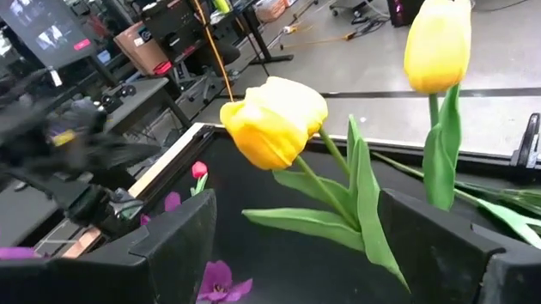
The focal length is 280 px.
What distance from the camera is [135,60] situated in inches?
89.17

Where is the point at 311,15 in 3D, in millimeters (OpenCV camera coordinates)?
(623, -2081, 4201)

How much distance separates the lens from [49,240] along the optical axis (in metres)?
0.883

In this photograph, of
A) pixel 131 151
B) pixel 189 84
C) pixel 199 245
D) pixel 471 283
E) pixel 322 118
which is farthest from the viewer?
pixel 189 84

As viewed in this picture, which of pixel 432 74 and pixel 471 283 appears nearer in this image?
pixel 471 283

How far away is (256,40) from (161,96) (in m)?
2.646

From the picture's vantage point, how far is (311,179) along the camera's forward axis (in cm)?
17.2

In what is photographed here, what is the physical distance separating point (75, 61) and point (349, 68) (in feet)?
7.116

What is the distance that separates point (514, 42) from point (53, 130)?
248.2 cm

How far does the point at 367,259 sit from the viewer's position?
385mm

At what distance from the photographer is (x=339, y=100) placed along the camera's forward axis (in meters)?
2.259

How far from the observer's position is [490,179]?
0.382 metres

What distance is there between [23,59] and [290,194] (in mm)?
3690

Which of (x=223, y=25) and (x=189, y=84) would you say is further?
(x=189, y=84)

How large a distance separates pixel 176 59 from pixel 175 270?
2.484 m

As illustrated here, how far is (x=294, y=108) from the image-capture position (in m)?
0.148

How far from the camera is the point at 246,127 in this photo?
132mm

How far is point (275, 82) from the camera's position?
0.165 m

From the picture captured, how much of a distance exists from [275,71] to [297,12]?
2001mm

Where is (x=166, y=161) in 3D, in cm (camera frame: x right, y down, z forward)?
(-33.6, 3.2, 90.4)

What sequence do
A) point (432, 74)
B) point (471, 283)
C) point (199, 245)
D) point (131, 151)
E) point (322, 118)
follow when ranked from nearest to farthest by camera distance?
1. point (471, 283)
2. point (199, 245)
3. point (432, 74)
4. point (322, 118)
5. point (131, 151)

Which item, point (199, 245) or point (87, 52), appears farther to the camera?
point (87, 52)

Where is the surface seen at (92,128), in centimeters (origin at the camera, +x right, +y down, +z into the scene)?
(-29.1, -3.9, 45.8)
